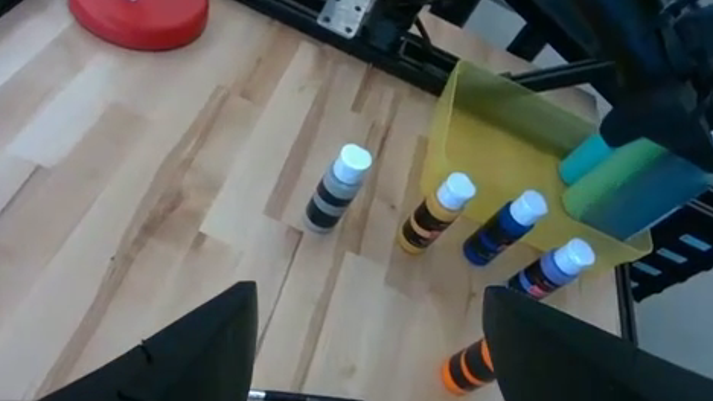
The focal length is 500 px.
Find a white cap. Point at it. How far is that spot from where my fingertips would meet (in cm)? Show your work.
Where the fingertips would meet: at (373, 304), depth ≈ 11.0 cm
White cap: at (456, 191), depth ≈ 42.6 cm
Forward = object depth − fingertip depth = 42.6 − 11.0 = 31.6 cm
Right of the fingertips ≈ 10.1 cm
Down from the fingertips ≈ -4.2 cm
Straight-line distance = √(forward² + right² + down²) = √(31.6² + 10.1² + (-4.2)²) = 33.4 cm
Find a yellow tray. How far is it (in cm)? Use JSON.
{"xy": [503, 134], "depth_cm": 64.8}
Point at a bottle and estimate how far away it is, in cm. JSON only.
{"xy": [514, 220], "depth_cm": 45.9}
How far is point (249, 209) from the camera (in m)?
0.462
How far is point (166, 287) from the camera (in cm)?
39.8
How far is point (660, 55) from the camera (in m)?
0.396
